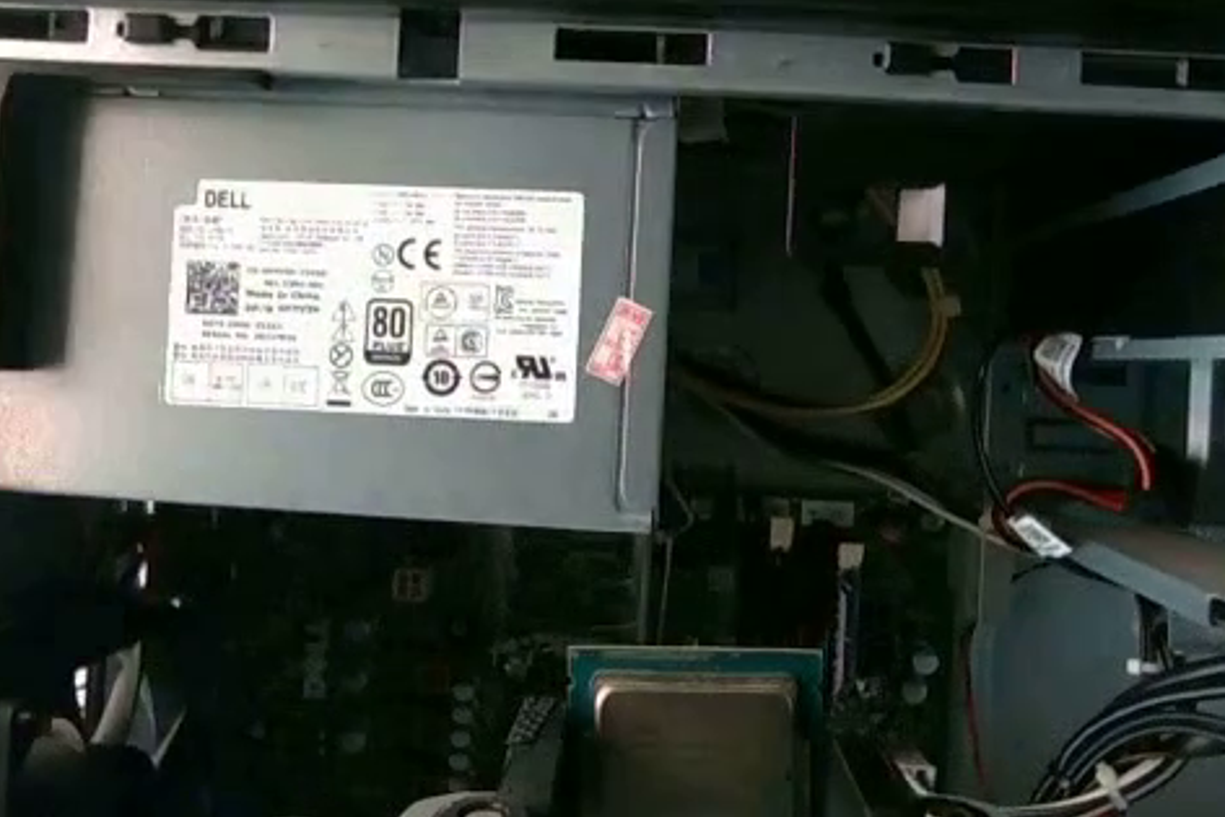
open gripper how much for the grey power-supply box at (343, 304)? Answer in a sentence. To fit around the grey power-supply box at (343, 304), the fingers should spread 7.8 cm.
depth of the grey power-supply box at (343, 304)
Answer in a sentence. The range from the camera to the grey power-supply box at (343, 304) is 19.2 cm.
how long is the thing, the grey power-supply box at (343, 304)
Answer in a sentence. The longest measurement of the grey power-supply box at (343, 304) is around 12.2 cm.
